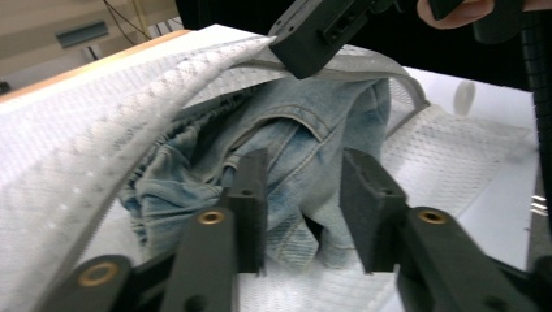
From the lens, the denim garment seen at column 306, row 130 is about 5.9 inches away.
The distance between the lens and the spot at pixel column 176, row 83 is 3.3 inches.
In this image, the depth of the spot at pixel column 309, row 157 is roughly 5.8 inches.
